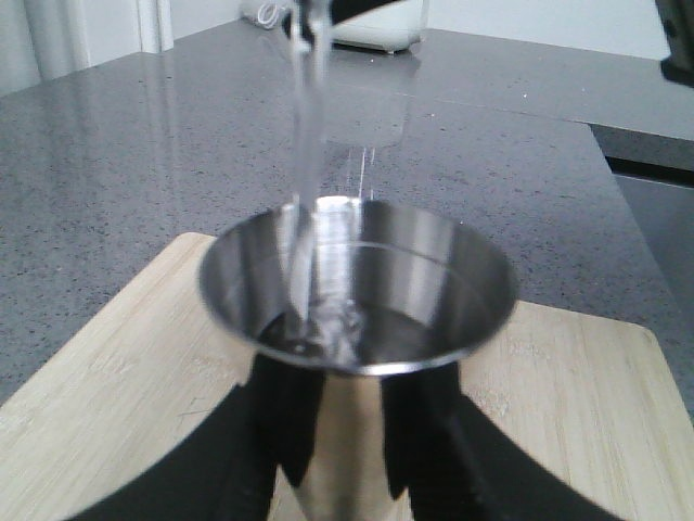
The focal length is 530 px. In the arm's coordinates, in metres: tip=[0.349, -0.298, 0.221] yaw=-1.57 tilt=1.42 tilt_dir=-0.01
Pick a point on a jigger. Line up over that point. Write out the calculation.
Jigger: pixel (427, 287)
Where the gripper would land: (345, 390)
Offset right in the picture ≈ 0.013 m
Offset up in the picture ≈ -0.001 m
Picture right, in the arm's axes = (cos(yaw), sin(yaw)) = (cos(-1.57), sin(-1.57)) = (0.001, -1.000)
Picture up, in the arm's axes = (-sin(yaw), cos(yaw)) = (1.000, 0.001)
Move = offset right * picture right + offset up * picture up = 0.013 * (0.001, -1.000) + (-0.001) * (1.000, 0.001) = (-0.001, -0.013) m
Goal = tip + move = (0.349, -0.298) + (-0.001, -0.013) = (0.348, -0.311) m
Length of the move = sqrt((-0.001)^2 + (-0.013)^2) = 0.013 m
Lined up to begin with (within 0.02 m)? 0.013 < 0.02, so yes
